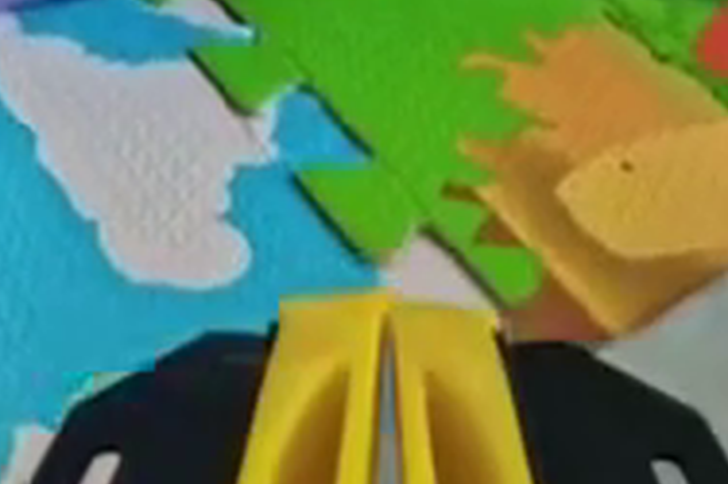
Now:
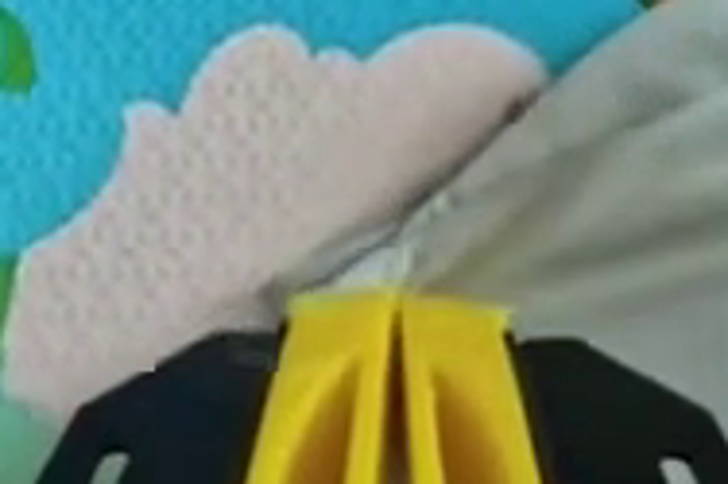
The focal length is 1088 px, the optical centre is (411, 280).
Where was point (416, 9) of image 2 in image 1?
hidden
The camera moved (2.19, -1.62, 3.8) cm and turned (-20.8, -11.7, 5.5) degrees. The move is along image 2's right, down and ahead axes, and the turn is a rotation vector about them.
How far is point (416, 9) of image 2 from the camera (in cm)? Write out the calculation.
Match in image 1: hidden, so can't triangulate
Estimated depth ~ 27.4 cm
